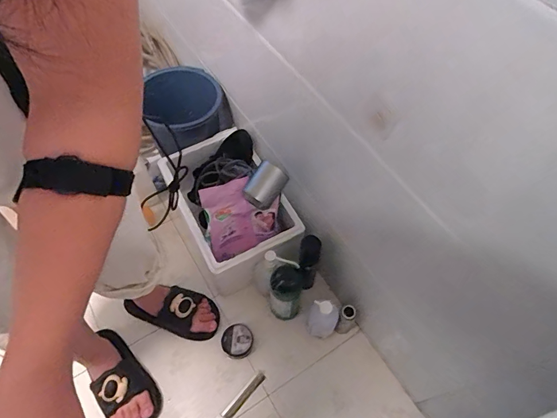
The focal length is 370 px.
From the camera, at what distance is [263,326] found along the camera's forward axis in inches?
39.88

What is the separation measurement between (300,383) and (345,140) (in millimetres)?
620

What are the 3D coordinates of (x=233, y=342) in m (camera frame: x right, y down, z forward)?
(-0.116, 0.344, 0.961)

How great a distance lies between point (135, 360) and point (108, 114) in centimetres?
84.6

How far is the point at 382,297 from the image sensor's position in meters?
0.875

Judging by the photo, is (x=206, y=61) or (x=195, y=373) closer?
(x=195, y=373)

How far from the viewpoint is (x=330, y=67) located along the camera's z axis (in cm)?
67.1

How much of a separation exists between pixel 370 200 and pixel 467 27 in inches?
13.51

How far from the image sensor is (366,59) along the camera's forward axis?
0.602 meters

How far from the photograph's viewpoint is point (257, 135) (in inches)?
42.73

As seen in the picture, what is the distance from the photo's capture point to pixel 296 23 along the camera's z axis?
0.681 m

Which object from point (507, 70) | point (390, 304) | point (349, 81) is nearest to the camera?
point (507, 70)

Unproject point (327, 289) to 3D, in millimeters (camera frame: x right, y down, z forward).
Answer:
(139, 228, 1049)

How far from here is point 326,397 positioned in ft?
2.955

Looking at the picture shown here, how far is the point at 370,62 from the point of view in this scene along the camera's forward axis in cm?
59.6

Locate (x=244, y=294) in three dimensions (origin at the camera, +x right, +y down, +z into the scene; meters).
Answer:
(-0.097, 0.241, 1.053)

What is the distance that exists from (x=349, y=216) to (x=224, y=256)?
0.345 metres

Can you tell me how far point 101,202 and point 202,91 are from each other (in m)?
0.953

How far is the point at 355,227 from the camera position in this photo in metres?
0.820

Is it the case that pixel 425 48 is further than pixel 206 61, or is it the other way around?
pixel 206 61

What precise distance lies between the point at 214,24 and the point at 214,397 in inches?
40.81

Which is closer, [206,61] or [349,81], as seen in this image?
[349,81]

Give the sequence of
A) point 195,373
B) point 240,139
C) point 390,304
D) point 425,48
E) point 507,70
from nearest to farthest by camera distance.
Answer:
point 507,70
point 425,48
point 390,304
point 195,373
point 240,139
